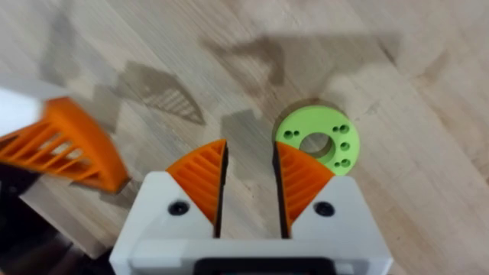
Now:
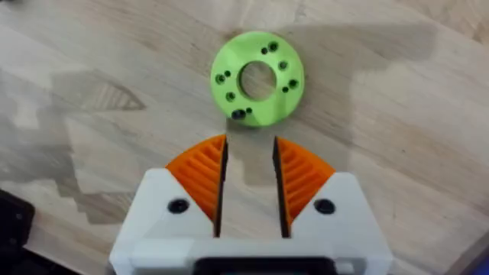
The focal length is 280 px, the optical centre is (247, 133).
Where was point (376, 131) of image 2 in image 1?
[382, 216]
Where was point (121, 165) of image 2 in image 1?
[158, 162]
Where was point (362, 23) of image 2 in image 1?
[412, 135]
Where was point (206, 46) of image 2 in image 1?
[283, 99]
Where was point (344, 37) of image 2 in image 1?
[395, 140]
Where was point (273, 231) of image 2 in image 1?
hidden
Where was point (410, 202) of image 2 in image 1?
out of view
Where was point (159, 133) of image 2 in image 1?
hidden
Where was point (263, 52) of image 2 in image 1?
[331, 128]
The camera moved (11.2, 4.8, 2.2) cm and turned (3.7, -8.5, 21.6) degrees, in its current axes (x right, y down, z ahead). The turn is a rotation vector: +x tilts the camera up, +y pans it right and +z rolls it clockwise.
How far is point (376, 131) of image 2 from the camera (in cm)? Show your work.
In image 1: (382, 216)
Lens distortion: small
With the camera's turn undone = (382, 216) rotated by (-3.7, 8.5, -21.6) degrees = (468, 174)
Parallax in x = 468 - 376 = 92 px
Pixels from centre = 468 - 247 = 221 px
Depth = (focal length * move right - pixels from centre * move ahead) / parallax = (280 * 11.2 - 221 * 2.2) / 92 = (3136 - 486.2) / 92 = 2649.8 / 92 = 28.8 cm
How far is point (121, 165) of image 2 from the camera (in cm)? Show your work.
In image 1: (158, 162)
Lens distortion: small
With the camera's turn undone = (158, 162) rotated by (-3.7, 8.5, -21.6) degrees = (220, 201)
Parallax in x = 220 - 121 = 99 px
Pixels from centre = 220 - 247 = -27 px
Depth = (focal length * move right - pixels from centre * move ahead) / parallax = (280 * 11.2 - (-27) * 2.2) / 99 = (3136 - (-59.4)) / 99 = 3195.4 / 99 = 32.3 cm
